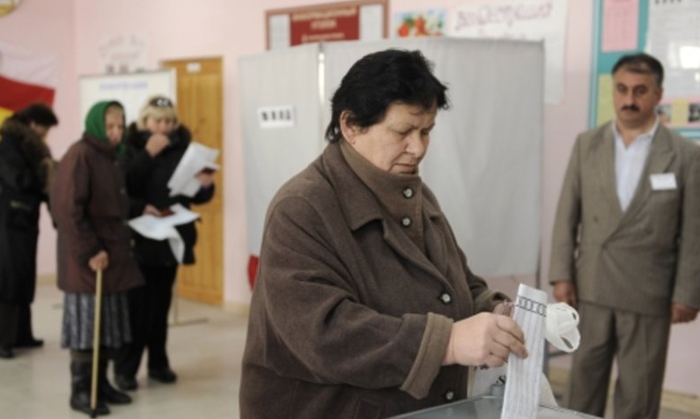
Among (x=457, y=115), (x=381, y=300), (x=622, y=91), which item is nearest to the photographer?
(x=381, y=300)

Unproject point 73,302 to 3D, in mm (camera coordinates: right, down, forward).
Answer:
(-1255, 422, 4310)

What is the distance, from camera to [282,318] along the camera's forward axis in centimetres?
159

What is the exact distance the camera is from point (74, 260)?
4.25 metres

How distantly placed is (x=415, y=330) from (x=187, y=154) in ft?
11.5

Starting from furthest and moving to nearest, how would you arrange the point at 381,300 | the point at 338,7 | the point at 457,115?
the point at 338,7
the point at 457,115
the point at 381,300

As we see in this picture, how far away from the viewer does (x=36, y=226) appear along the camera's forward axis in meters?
5.67

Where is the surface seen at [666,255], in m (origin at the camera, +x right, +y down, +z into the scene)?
(1.19, 0.17, 3.61)

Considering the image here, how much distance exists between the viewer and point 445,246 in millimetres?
1832

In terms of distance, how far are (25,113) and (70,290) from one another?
5.07 feet

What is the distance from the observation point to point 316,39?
20.6 ft

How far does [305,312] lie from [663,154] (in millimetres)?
2398

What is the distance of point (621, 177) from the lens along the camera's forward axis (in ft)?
12.2

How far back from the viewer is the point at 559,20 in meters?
4.94

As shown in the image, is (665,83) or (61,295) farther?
(61,295)

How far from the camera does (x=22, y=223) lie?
5574 millimetres

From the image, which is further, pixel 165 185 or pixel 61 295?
pixel 61 295

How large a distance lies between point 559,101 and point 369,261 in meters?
3.53

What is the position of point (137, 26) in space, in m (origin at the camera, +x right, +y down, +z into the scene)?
(-1.75, -1.50, 7.83)

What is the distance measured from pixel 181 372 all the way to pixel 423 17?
247 cm

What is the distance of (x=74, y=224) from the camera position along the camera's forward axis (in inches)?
165

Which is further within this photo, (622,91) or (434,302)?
(622,91)

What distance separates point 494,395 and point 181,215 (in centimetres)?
341
